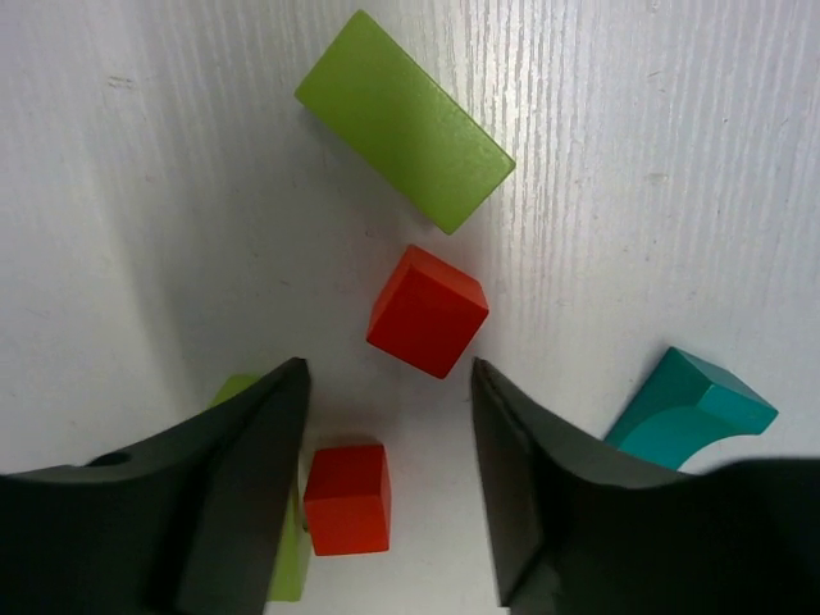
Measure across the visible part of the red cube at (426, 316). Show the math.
True size ≈ 3.1 cm
Edges: (402, 359), (454, 268)
Apparent size = sqrt((454 - 402)^2 + (359 - 268)^2) = 105 px
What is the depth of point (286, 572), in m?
0.17
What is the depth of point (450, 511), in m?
0.19
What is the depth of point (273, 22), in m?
0.13
